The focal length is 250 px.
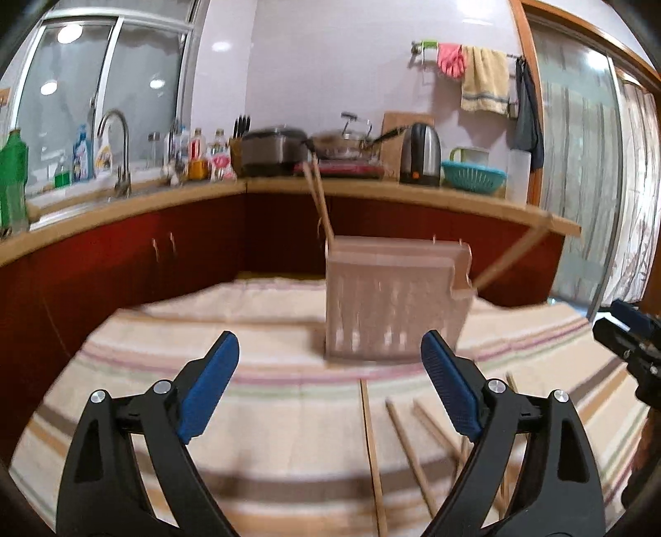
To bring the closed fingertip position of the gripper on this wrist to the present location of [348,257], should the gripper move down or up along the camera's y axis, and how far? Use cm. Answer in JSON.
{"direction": "up", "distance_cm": 4.4}

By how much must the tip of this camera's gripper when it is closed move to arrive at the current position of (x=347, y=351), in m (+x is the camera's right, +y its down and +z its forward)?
(0.021, 0.069, 0.170)

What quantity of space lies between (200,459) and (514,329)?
1.631ft

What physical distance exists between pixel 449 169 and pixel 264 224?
0.75 metres

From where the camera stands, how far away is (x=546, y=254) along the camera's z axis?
1.754 feet

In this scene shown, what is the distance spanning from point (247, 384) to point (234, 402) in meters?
0.03

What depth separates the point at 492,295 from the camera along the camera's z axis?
2.124 ft

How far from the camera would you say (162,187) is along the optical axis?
1.02 metres

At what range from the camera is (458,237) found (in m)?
0.64

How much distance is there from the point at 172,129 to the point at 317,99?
80.7 centimetres

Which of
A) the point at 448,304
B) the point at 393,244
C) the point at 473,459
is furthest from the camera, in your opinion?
the point at 393,244

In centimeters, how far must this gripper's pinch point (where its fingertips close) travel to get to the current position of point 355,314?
15.1

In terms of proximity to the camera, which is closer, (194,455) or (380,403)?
(194,455)

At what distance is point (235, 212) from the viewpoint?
2.913 ft

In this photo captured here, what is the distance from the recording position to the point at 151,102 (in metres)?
0.96

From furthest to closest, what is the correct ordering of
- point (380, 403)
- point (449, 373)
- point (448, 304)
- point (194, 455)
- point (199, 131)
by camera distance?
point (199, 131), point (448, 304), point (380, 403), point (194, 455), point (449, 373)

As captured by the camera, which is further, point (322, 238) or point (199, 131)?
point (199, 131)

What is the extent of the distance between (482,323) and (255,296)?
43.2 cm

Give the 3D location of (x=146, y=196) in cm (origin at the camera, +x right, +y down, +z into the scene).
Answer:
(-50.1, -19.1, 53.9)

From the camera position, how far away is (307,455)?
188 millimetres

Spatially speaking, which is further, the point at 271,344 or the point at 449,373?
the point at 271,344

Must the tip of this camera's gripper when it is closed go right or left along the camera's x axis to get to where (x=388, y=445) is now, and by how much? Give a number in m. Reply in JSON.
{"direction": "right", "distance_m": 0.056}

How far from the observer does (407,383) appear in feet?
0.90

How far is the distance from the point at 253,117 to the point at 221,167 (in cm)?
66.7

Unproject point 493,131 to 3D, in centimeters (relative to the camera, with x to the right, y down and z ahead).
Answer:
(77.8, -64.3, 90.2)

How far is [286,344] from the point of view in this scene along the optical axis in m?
0.34

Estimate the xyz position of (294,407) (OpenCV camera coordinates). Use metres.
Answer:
(-0.038, 0.151, 0.242)
